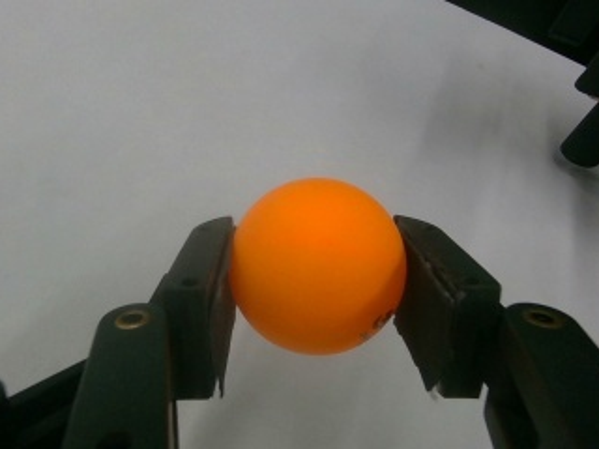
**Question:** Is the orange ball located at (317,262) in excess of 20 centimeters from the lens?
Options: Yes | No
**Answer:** No

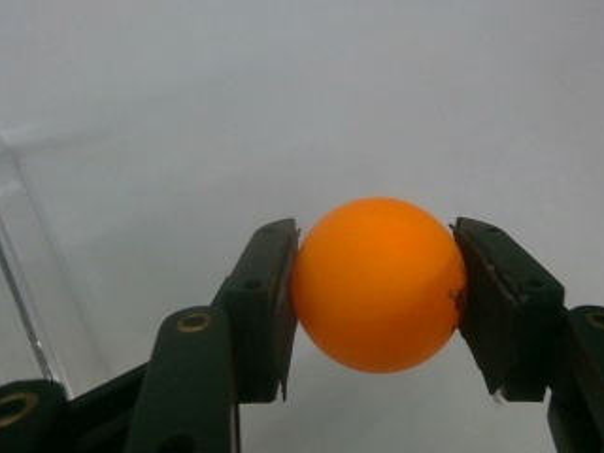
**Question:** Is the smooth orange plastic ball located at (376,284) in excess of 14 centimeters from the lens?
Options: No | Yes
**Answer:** No

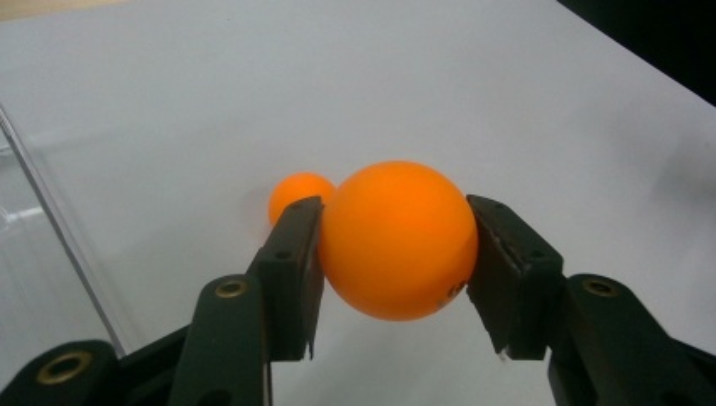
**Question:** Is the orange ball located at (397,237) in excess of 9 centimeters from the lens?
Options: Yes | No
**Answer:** No

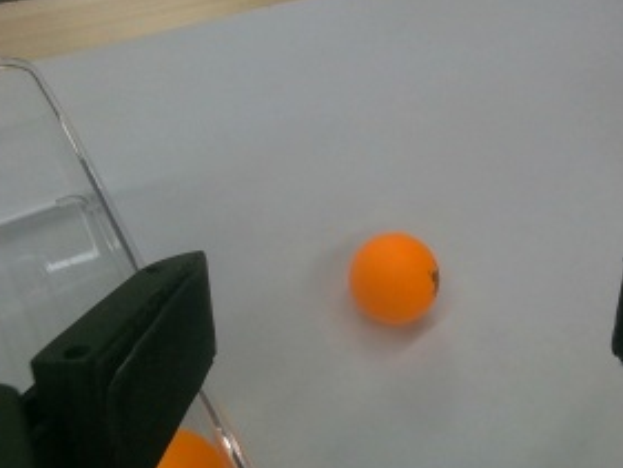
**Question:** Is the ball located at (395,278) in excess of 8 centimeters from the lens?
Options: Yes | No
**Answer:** Yes

